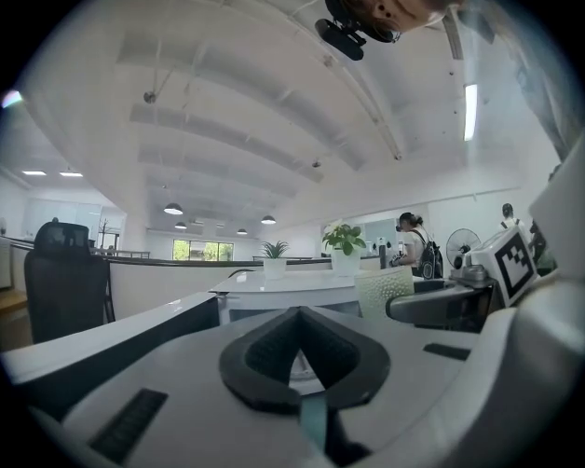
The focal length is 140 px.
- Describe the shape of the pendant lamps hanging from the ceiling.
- Dome-shaped
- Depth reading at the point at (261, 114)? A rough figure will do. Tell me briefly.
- Approximately 2.2m.
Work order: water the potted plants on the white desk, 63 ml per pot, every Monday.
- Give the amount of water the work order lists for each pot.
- 63 ml
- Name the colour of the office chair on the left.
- Black
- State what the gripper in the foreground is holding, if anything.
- The gripper doesn't appear to be holding anything.
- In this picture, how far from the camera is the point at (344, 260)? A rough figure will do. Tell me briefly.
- Close to 0.3m.
